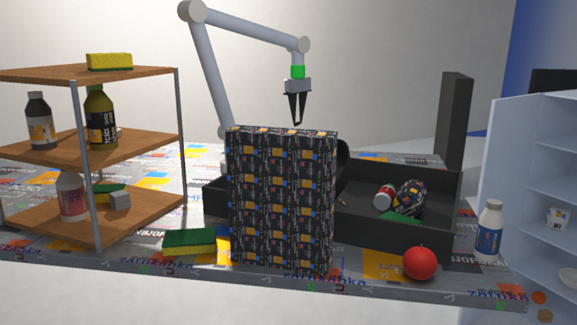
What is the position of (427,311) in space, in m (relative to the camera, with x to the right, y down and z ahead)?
(0.673, 0.720, 2.014)

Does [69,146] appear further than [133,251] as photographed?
Yes

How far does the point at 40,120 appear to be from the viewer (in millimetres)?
934

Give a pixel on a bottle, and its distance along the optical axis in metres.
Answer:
(384, 196), 1.076 metres

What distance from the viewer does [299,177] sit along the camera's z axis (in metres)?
0.760

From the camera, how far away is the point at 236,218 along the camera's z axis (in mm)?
821

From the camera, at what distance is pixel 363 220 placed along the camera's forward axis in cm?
89.2

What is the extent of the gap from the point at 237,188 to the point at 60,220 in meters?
0.503

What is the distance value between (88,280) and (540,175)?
2.330 meters

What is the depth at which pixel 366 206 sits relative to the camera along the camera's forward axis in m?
1.113

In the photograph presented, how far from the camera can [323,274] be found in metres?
0.808

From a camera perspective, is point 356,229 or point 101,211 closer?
point 356,229

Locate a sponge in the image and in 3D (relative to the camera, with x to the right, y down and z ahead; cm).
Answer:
(189, 241), at (-21.0, 16.7, 88.1)

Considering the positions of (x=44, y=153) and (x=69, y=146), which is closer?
(x=44, y=153)

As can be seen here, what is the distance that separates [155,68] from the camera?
101.9 cm

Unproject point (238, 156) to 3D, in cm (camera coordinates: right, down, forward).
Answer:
(-9.4, -1.1, 77.9)

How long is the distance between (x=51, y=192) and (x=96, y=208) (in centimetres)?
24.3

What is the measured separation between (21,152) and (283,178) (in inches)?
24.31

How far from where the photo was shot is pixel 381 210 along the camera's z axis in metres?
1.090
